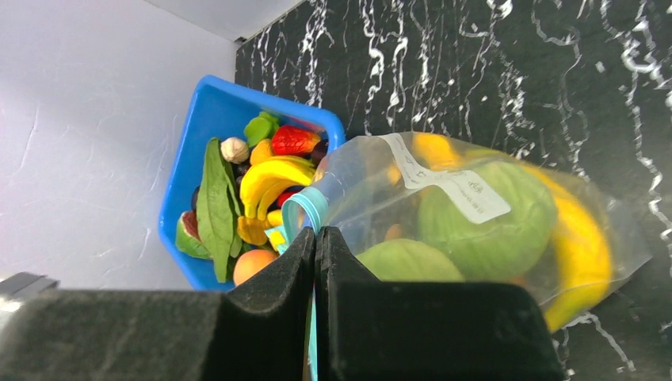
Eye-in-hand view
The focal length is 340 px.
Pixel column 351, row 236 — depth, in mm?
159 millimetres

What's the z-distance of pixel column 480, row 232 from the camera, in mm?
177 millimetres

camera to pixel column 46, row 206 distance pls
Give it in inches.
21.1 inches

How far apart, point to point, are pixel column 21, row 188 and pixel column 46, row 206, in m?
0.040 metres

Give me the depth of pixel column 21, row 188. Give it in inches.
20.4 inches

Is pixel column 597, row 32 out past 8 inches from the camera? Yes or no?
yes

